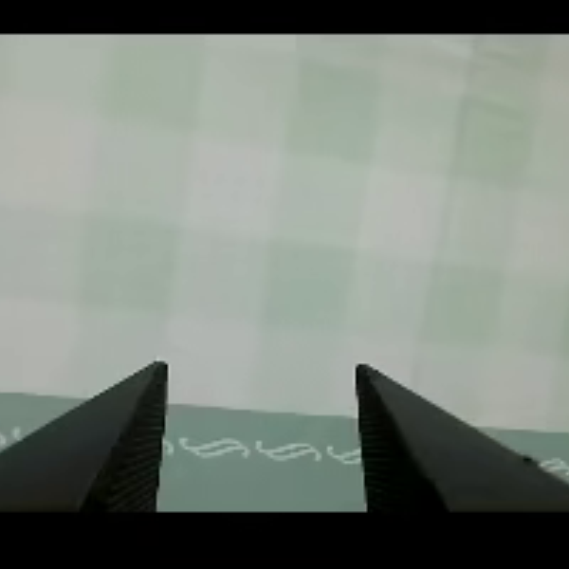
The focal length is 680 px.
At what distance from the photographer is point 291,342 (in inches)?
12.19

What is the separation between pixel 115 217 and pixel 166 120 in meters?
0.045

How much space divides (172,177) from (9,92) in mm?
70

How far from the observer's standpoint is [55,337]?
0.282 m

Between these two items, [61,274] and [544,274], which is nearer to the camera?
[61,274]

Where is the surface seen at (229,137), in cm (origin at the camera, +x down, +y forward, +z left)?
(-6.2, 29.0, 2.4)

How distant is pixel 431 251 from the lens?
32.2cm

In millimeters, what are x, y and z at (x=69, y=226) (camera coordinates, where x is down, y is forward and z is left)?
(-24, 278, 88)

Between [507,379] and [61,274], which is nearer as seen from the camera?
[61,274]

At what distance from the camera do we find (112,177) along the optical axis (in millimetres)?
280

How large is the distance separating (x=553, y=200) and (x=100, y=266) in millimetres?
216

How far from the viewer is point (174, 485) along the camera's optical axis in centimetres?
30.5

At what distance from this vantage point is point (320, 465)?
0.322m

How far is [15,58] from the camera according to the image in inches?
10.41

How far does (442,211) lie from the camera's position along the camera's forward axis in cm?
32.0

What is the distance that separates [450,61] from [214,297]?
151mm

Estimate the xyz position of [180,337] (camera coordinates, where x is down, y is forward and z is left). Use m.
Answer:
(0.023, 0.296, 0.045)

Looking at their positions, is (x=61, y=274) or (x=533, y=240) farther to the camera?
(x=533, y=240)

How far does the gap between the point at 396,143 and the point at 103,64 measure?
0.430 ft

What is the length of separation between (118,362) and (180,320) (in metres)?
0.032

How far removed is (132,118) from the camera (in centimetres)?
27.9
